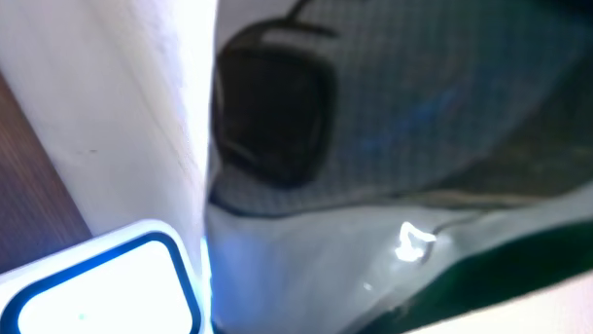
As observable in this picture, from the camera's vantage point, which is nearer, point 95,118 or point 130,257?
point 130,257

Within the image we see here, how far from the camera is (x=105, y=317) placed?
0.521 ft

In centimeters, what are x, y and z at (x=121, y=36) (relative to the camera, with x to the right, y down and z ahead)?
(-11.0, -8.2, 19.8)

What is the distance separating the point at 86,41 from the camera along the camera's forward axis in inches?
7.93

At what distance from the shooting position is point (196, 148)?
8.43 inches

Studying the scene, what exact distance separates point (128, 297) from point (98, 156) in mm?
108

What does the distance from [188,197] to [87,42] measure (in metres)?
0.118

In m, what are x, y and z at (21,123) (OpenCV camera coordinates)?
(-0.192, -0.031, 0.220)

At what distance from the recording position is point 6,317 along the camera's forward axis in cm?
12.9

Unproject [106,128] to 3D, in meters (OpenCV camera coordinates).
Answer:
(-0.131, -0.027, 0.217)

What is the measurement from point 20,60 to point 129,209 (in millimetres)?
122

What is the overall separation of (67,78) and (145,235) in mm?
121

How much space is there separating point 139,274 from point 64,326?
0.131 ft

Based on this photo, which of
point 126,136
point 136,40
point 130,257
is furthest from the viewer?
point 126,136

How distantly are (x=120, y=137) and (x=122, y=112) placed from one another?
1.8 centimetres

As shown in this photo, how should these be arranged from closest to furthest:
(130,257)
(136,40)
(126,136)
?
1. (130,257)
2. (136,40)
3. (126,136)

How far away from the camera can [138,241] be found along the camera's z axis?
0.180 meters

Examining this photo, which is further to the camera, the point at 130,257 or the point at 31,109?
the point at 31,109

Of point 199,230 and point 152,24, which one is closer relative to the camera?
point 152,24

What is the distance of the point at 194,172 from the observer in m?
0.219

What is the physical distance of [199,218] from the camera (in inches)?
9.00

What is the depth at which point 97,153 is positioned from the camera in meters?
0.224

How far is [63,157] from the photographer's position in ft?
0.751
